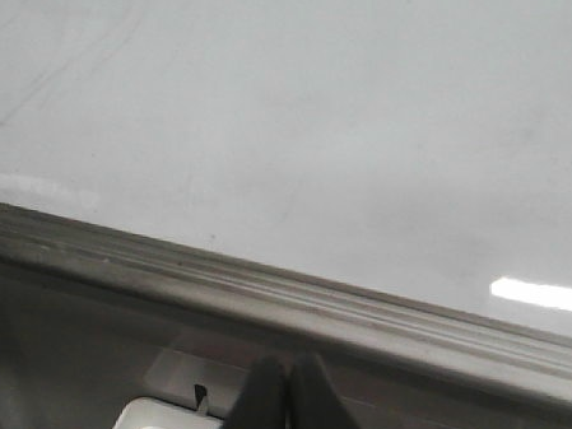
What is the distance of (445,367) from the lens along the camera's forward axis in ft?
0.601

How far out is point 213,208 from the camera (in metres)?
0.209

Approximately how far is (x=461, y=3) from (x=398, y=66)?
1.02 inches

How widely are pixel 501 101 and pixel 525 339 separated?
0.071 meters

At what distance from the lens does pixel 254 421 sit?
87 millimetres

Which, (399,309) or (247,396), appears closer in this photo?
(247,396)

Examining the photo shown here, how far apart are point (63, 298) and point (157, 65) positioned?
91mm

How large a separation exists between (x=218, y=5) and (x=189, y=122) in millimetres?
40

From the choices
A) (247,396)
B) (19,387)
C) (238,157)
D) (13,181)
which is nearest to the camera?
(247,396)

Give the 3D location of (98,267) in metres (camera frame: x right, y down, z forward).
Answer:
(-0.064, 0.018, 0.212)

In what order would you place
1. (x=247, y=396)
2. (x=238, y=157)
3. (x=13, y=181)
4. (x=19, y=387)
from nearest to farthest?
(x=247, y=396) → (x=238, y=157) → (x=13, y=181) → (x=19, y=387)

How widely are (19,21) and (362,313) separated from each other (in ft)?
0.534

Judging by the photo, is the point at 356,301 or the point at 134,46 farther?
the point at 134,46

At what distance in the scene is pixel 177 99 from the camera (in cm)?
21.5

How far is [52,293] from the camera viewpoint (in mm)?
229

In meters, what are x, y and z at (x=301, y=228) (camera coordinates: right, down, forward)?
(0.005, 0.005, 0.201)

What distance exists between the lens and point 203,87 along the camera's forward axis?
213 millimetres

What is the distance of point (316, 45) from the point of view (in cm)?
20.3

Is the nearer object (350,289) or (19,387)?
(350,289)

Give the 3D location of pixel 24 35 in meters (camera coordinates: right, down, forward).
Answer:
(-0.095, -0.065, 0.231)

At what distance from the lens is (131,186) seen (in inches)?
8.56

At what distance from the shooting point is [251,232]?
0.206 meters

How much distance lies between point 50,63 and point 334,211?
117mm
